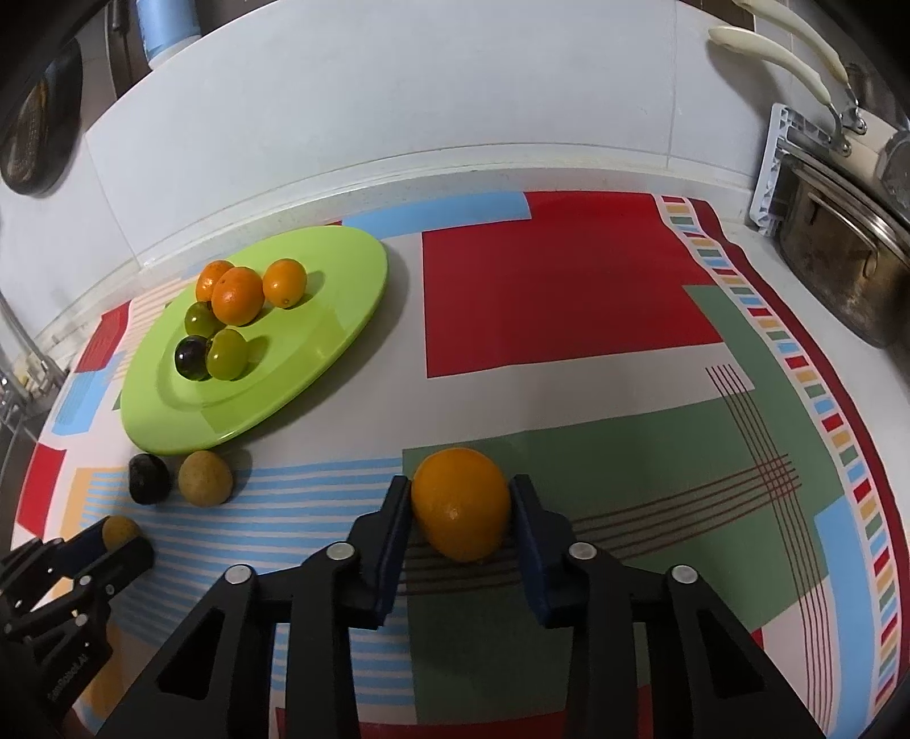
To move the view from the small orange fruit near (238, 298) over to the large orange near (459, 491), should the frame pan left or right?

Right

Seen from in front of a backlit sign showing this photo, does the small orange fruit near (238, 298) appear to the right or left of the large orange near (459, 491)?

Left

